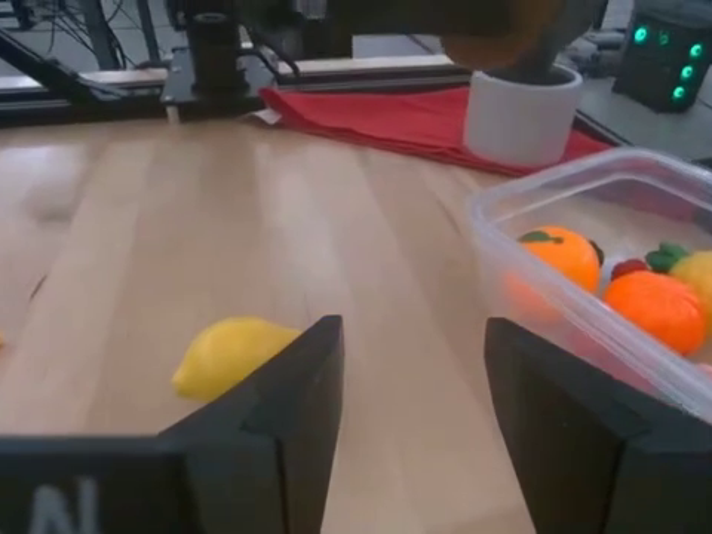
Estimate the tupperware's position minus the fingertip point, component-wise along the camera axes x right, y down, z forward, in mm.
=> (172, -67, 230)
